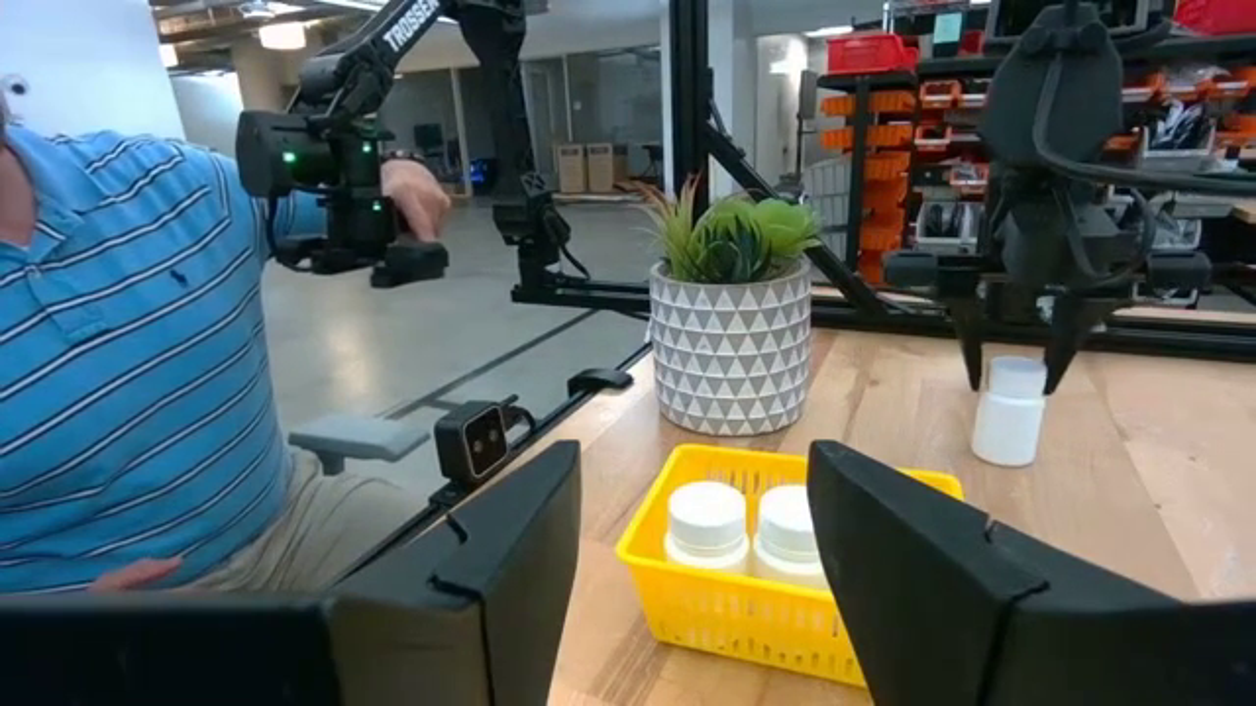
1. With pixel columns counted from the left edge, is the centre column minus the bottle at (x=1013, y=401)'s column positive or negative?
negative
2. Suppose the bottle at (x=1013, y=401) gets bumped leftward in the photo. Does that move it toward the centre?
yes
